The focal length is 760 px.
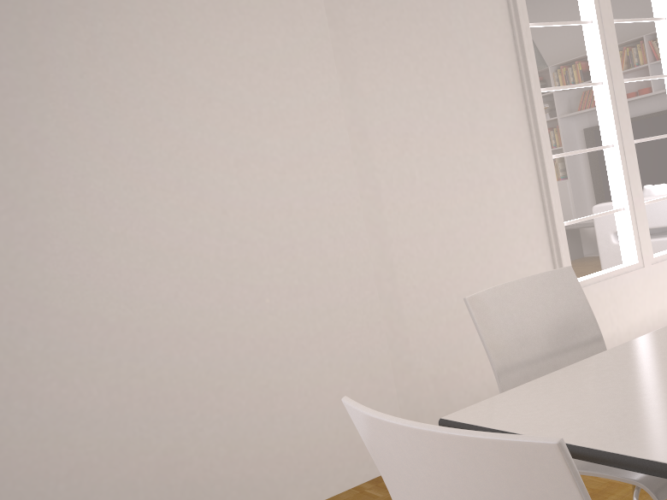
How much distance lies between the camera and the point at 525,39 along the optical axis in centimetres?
447

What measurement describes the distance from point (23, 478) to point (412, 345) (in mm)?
1965

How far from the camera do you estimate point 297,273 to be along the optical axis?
130 inches

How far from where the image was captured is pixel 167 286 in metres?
2.98

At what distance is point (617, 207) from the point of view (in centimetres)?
493

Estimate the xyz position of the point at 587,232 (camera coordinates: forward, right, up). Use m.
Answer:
(4.75, 1.57, 0.11)

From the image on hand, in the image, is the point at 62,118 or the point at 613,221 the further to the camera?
the point at 613,221

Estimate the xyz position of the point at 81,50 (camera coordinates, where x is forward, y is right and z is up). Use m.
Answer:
(2.84, -0.96, 0.76)

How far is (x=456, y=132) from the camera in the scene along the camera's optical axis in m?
4.12

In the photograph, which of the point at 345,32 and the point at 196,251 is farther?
the point at 345,32

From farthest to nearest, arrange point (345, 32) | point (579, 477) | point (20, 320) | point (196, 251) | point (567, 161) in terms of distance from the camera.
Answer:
point (567, 161)
point (345, 32)
point (196, 251)
point (20, 320)
point (579, 477)

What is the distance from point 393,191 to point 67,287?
175 centimetres

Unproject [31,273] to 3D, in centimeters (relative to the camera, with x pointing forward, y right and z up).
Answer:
(269, -109, -8)

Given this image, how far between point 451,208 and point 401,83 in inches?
28.2

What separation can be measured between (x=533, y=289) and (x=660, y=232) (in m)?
3.19

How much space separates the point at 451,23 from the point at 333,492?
252 cm

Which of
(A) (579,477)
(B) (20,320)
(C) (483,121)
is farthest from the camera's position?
(C) (483,121)

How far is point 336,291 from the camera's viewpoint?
3.42m

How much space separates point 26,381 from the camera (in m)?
2.66

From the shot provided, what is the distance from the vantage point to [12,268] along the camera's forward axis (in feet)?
8.72

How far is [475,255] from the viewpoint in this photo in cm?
415

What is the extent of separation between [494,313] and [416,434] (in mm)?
1211

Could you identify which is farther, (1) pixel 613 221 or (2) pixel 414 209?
(1) pixel 613 221
